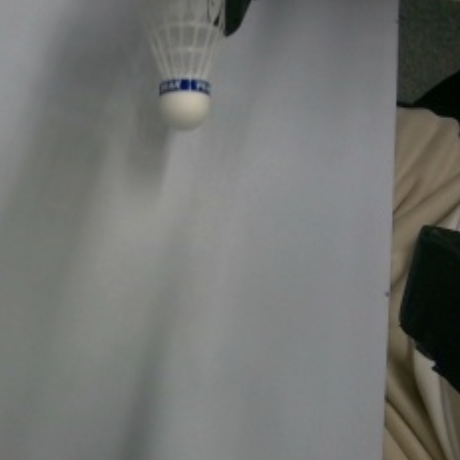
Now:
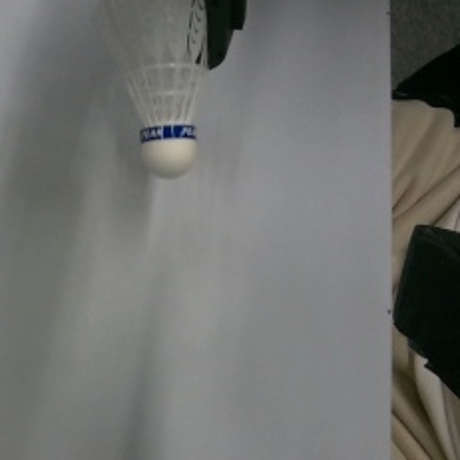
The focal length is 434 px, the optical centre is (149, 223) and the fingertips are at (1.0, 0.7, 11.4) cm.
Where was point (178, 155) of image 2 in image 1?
[193, 107]
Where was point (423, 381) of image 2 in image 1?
[421, 373]
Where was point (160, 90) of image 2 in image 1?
[180, 46]
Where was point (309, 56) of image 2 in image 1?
[318, 51]
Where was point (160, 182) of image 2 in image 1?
[175, 135]
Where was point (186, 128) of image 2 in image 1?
[201, 83]
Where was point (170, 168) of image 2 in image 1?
[185, 119]
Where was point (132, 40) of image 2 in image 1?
[157, 0]
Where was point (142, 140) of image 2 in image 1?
[160, 93]
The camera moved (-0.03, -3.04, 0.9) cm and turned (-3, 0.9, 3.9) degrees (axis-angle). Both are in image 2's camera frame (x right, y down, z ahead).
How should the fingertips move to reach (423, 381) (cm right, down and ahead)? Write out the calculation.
Match in image 1: (421, 373)
Lens distortion: small
Corrected for the turn = (421, 373) rotated by (3, -0.9, -3.9) degrees = (416, 329)
Shift in y = 329 - 381 = -52 px
Pixels from centre = 329 - 223 = 106 px
Depth = (focal length × move down - pixels from centre × move ahead) / shift = (434 × (-3.04) - 106 × 0.9) / (-52) = (-1319.36 - 95.4) / (-52) = -1414.76 / (-52) = 27.2 cm
Right of the camera ≈ 17.3 cm
Down from the camera ≈ 10.0 cm
Offset = (right, down, depth) - fingertips = (17.3, 10.0, 27.2) - (1.0, 0.7, 11.4) = (16.3, 9.3, 15.8) cm
Between the fingers? no
